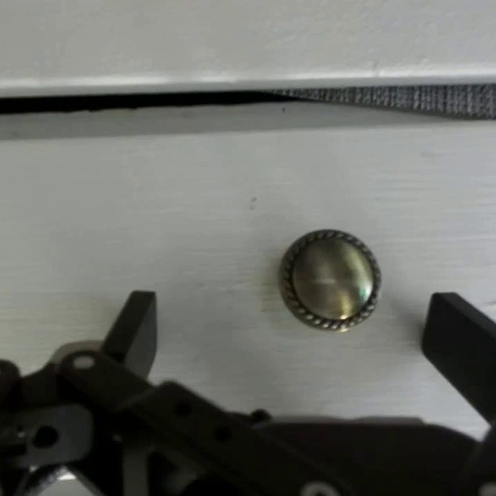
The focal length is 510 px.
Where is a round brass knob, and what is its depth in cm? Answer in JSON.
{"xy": [331, 280], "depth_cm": 15.2}
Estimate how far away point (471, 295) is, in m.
0.166
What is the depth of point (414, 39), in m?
0.178
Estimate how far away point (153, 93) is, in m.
0.184
